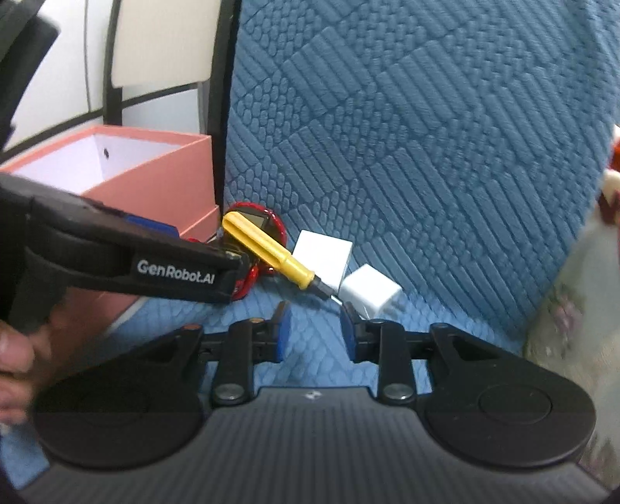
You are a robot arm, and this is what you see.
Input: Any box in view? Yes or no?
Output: yes
